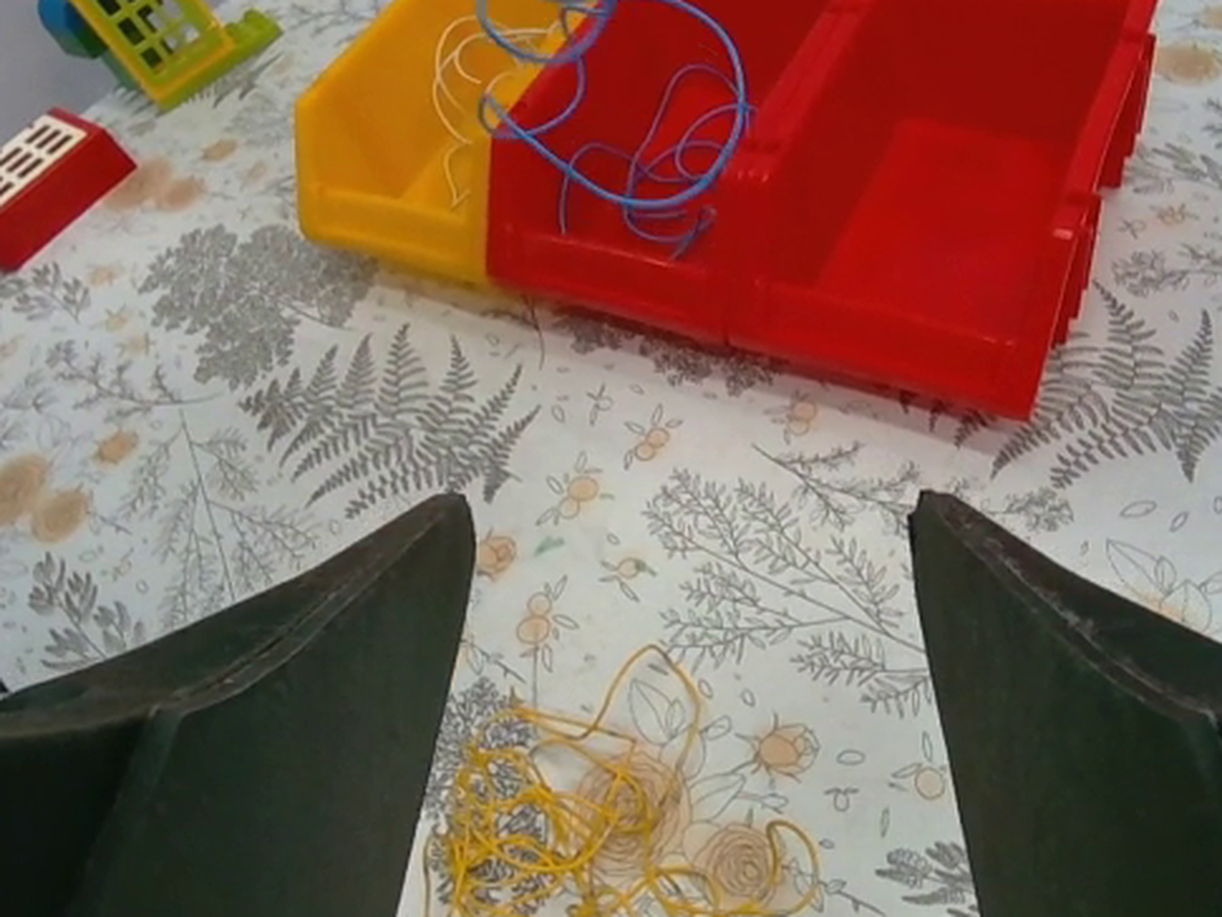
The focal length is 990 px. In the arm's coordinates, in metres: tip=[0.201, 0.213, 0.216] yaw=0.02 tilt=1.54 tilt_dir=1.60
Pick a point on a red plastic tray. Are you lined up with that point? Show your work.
Red plastic tray: pixel (908, 202)
Where the gripper would land if lowered straight down: (846, 844)
Gap right in the picture ≈ 0.053 m
Gap up in the picture ≈ 0.268 m
Picture right, in the arm's axes = (cos(yaw), sin(yaw)) = (cos(0.02), sin(0.02)) = (1.000, 0.020)
Picture up, in the arm's axes = (-sin(yaw), cos(yaw)) = (-0.020, 1.000)
Move = gap right × picture right + gap up × picture up = 0.053 × (1.000, 0.020) + 0.268 × (-0.020, 1.000) = (0.048, 0.269) m
New position = tip + move = (0.201, 0.213) + (0.048, 0.269) = (0.249, 0.482) m
Distance to move = √(0.048² + 0.269²) = 0.273 m
Lined up (within 0.02 m)? 0.273 ≥ 0.02, so no
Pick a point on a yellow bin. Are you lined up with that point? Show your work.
Yellow bin: pixel (391, 147)
Where the gripper would land if lowered straight down: (846, 844)
Gap right in the picture ≈ -0.203 m
Gap up in the picture ≈ 0.343 m
Picture right, in the arm's axes = (cos(yaw), sin(yaw)) = (cos(0.02), sin(0.02)) = (1.000, 0.020)
Picture up, in the arm's axes = (-sin(yaw), cos(yaw)) = (-0.020, 1.000)
Move = gap right × picture right + gap up × picture up = -0.203 × (1.000, 0.020) + 0.343 × (-0.020, 1.000) = (-0.210, 0.339) m
New position = tip + move = (0.201, 0.213) + (-0.210, 0.339) = (-0.009, 0.552) m
Distance to move = √((-0.210)² + 0.339²) = 0.399 m
Lined up (within 0.02 m)? 0.399 ≥ 0.02, so no
